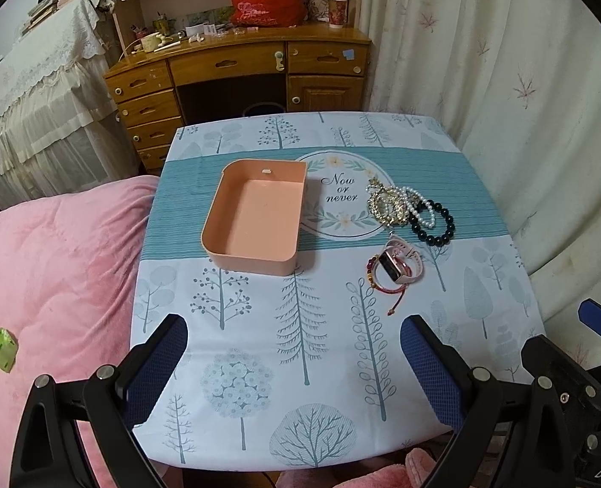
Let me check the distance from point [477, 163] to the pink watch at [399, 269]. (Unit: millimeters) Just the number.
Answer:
373
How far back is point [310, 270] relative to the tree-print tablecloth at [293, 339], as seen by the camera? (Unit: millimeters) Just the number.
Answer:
49
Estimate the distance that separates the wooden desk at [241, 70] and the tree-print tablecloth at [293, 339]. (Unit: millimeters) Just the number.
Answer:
1053
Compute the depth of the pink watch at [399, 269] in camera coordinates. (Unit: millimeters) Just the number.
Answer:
332
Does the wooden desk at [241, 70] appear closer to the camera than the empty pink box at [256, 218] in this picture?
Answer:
no
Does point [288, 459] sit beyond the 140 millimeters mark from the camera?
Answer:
yes
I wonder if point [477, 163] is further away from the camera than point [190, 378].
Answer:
yes
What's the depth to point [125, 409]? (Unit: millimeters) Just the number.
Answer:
55
